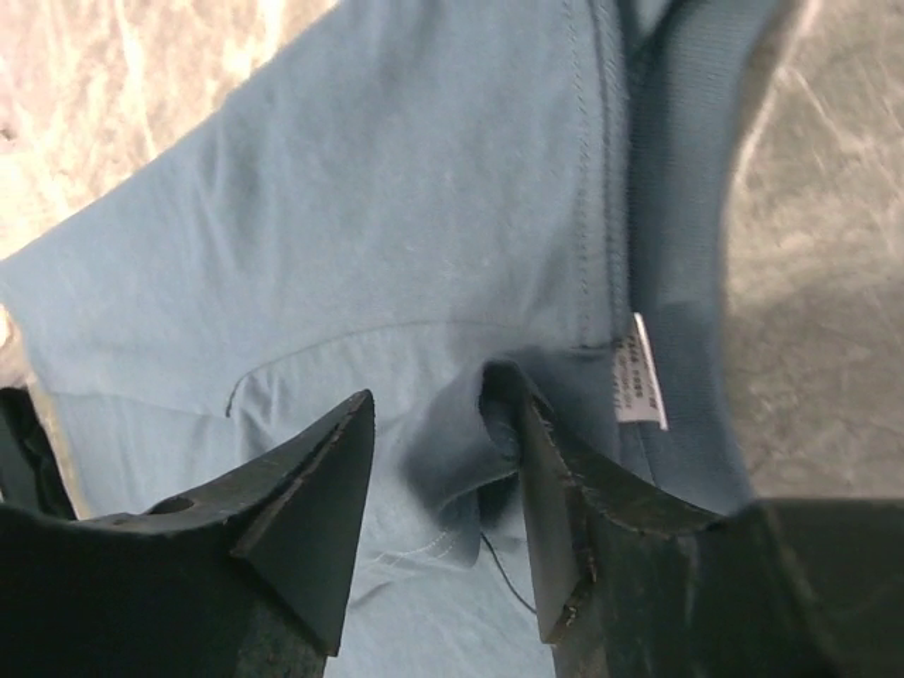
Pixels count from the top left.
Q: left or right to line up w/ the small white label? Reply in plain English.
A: Pretty sure it's right.
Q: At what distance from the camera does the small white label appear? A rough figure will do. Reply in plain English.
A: The camera is 14 centimetres from the small white label.
